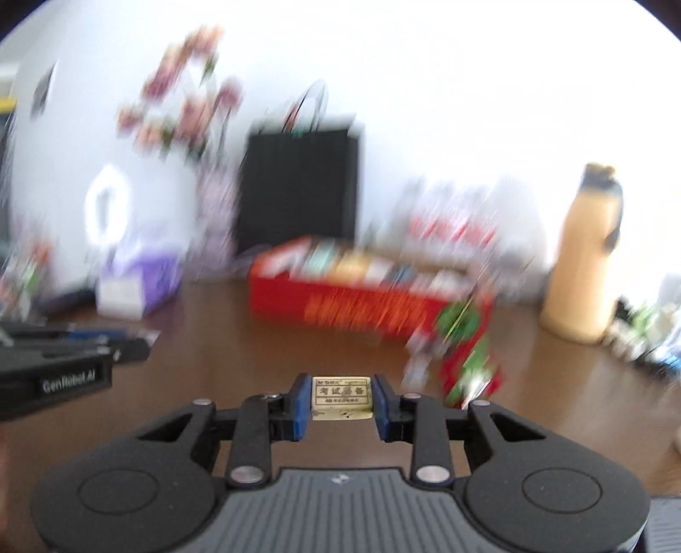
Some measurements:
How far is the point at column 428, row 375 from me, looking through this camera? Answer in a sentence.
Seen from the camera, the point at column 428, row 375 lies at a depth of 32.3 cm.
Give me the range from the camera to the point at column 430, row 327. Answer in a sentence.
The depth of the point at column 430, row 327 is 38.1 cm.
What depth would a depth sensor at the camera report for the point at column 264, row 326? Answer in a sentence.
Judging by eye, the point at column 264, row 326 is 41.0 cm from the camera.
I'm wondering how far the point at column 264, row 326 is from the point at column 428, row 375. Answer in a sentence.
The straight-line distance between the point at column 428, row 375 and the point at column 264, row 326 is 21.8 cm.
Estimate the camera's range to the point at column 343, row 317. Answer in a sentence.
Along the camera's viewing axis, the point at column 343, row 317 is 40.7 cm out.
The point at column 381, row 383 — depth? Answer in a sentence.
The depth of the point at column 381, row 383 is 12.0 cm.
